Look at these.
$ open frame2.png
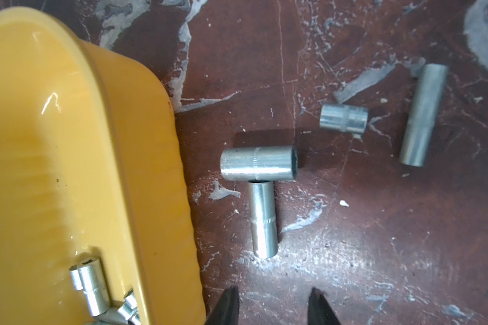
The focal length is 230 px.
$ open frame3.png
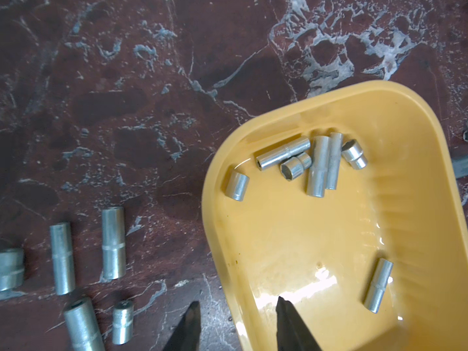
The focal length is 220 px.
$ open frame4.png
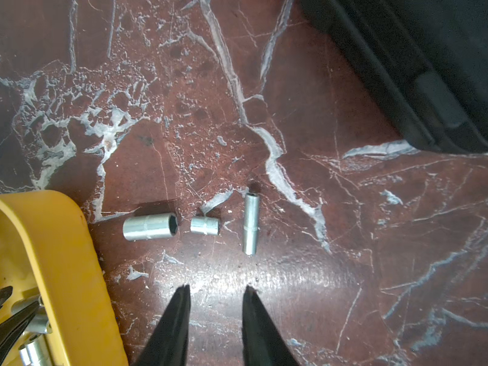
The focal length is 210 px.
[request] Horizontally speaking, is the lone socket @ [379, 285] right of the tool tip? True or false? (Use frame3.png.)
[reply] True.
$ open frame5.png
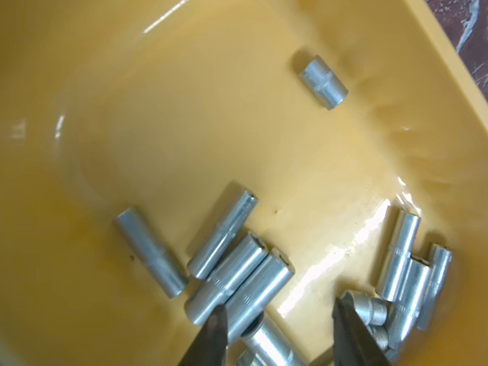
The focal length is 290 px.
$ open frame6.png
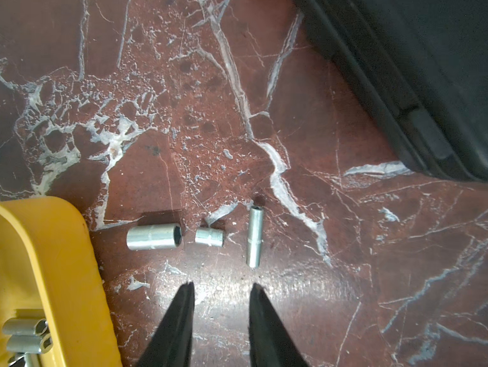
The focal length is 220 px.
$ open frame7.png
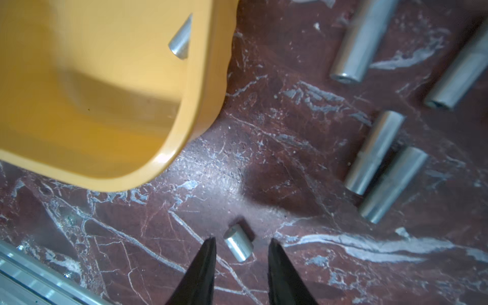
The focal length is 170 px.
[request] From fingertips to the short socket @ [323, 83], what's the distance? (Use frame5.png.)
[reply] Around 0.098 m.
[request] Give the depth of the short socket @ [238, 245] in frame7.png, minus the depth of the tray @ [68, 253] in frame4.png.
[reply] -0.047 m.
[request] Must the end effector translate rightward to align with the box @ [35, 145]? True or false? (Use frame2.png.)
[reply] False.
